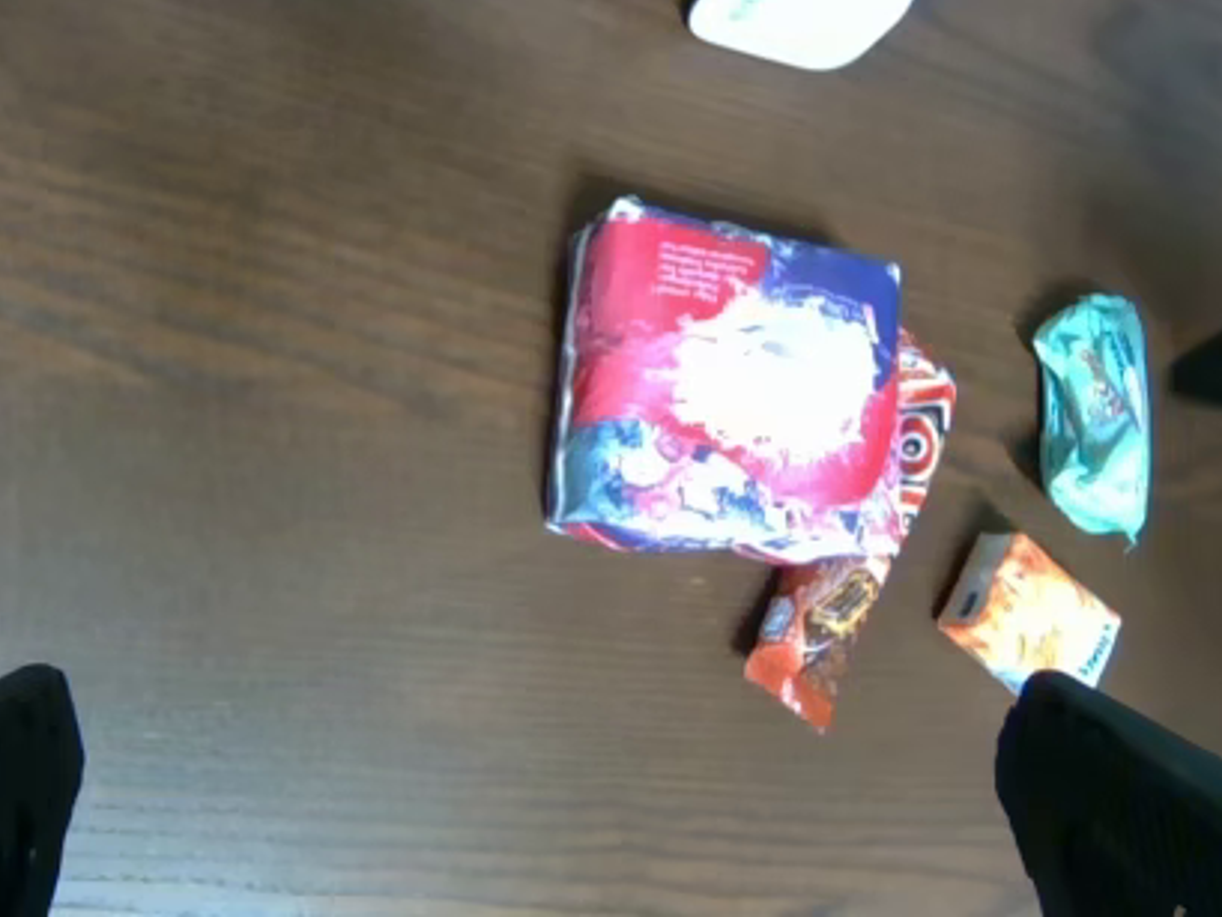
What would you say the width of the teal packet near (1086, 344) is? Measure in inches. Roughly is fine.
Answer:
2 inches
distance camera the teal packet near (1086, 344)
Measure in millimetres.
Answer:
463 millimetres
